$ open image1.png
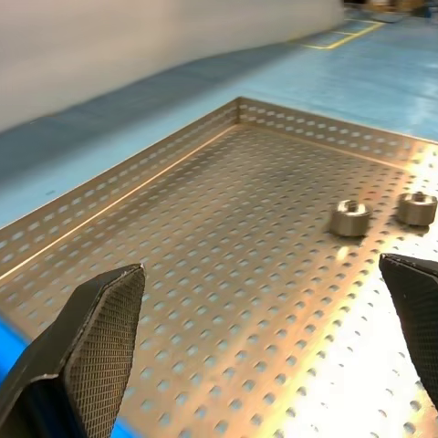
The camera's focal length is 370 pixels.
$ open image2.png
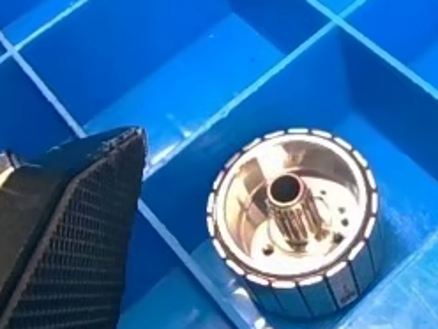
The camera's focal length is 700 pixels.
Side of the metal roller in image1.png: right.
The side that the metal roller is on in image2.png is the right.
